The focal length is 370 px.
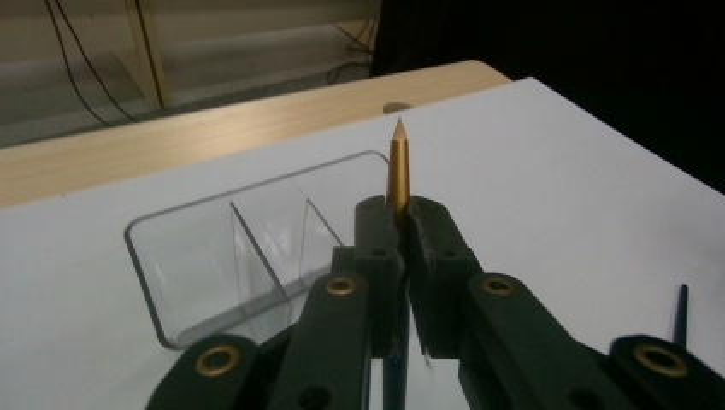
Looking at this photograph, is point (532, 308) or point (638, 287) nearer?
point (532, 308)

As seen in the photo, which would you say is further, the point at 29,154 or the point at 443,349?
the point at 29,154

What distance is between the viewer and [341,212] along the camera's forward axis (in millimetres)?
306

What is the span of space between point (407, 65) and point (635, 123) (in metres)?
0.82

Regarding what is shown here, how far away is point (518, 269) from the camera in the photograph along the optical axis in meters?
0.30

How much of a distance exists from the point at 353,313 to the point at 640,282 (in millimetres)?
353

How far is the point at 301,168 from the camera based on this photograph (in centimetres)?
33.7

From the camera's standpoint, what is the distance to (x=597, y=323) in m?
0.28

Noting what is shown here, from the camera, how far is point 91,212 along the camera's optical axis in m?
0.26

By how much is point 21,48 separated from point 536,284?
140.4 cm

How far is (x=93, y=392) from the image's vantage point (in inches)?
7.51

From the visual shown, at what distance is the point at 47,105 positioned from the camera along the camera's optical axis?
50.00 inches

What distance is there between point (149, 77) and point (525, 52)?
4.319 ft

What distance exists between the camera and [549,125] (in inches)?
18.78

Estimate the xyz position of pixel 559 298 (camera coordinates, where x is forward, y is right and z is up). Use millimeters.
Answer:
(290, 155, -73)

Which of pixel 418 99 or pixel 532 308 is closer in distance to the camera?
pixel 532 308

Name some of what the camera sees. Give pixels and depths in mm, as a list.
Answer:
- box [212, 248]: 261 mm

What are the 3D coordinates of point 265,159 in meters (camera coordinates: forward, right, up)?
(0.335, -0.088, 0.041)
